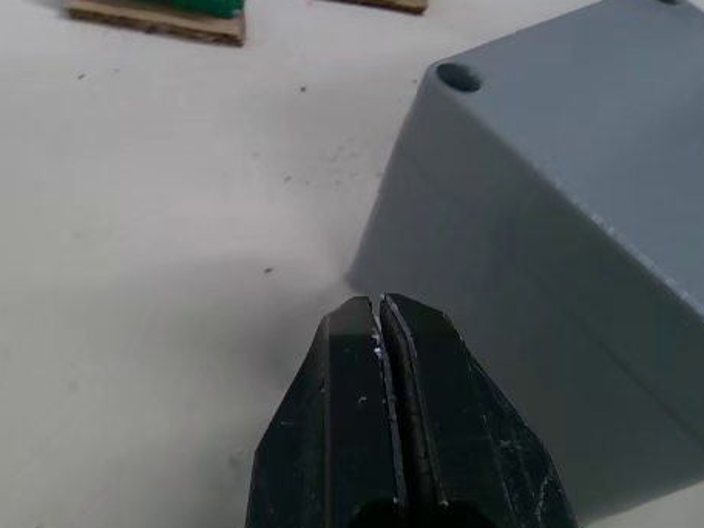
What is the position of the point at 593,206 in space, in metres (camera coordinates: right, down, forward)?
(0.032, -0.008, 0.083)

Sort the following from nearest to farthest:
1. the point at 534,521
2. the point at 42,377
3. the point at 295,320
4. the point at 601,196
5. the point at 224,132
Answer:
1. the point at 534,521
2. the point at 601,196
3. the point at 42,377
4. the point at 295,320
5. the point at 224,132

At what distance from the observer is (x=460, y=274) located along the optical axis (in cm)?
10.5

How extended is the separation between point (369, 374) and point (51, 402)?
0.063 meters

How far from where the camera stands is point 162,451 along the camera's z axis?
0.338 ft

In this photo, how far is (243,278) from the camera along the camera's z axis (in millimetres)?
128

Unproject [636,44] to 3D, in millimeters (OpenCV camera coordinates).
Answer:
(54, -42, 117)

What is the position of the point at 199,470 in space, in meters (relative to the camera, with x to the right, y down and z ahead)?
(-0.026, 0.035, 0.103)

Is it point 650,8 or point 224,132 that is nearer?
point 650,8

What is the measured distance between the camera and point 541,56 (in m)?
0.104

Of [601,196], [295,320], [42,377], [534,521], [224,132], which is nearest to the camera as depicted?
[534,521]

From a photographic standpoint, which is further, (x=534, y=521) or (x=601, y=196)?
(x=601, y=196)

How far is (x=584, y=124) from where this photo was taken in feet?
0.313

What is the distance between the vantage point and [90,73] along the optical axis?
0.154 meters

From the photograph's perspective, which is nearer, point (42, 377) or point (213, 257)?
point (42, 377)

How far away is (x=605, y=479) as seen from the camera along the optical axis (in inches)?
3.92

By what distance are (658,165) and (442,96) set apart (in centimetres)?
3.4

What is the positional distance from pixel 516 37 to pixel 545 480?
75 mm

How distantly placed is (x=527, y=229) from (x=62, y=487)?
0.276 ft

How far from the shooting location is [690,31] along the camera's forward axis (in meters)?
0.125

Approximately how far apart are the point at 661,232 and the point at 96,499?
0.094m

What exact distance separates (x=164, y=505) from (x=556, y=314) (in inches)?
2.75

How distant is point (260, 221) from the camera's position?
138 millimetres
